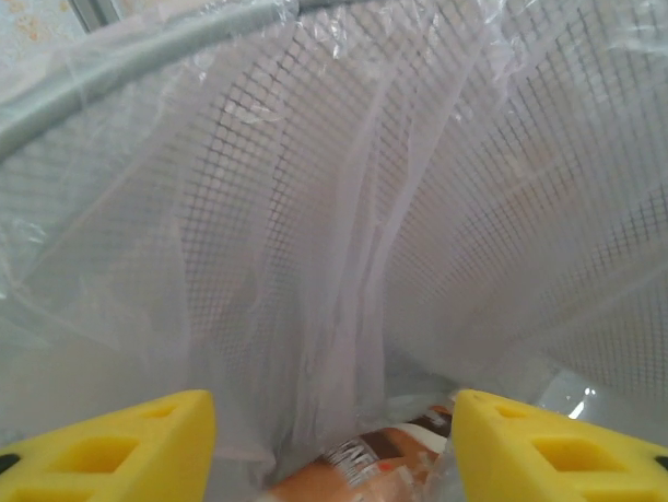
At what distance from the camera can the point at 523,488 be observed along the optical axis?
0.063 m

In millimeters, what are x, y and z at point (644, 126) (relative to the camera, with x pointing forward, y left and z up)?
(123, -90, 36)

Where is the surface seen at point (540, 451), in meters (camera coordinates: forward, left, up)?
(0.069, -0.033, -0.032)

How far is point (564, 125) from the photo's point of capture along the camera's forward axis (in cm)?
13.0

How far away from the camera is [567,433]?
0.234 ft

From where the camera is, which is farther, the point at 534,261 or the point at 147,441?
the point at 534,261

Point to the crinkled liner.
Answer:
(307, 209)

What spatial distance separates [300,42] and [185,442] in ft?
0.300

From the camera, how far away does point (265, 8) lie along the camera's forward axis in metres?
0.096

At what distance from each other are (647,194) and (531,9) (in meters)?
0.073

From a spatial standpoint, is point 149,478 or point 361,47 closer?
point 149,478

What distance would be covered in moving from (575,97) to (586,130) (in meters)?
0.013

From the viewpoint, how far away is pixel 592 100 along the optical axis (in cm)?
12.2

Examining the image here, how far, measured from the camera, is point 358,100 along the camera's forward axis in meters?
0.121

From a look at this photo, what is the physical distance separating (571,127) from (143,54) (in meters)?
0.119

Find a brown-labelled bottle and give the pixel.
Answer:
(363,476)

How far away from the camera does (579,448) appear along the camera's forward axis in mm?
71

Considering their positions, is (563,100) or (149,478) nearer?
(149,478)

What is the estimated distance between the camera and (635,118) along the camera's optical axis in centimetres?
12.2
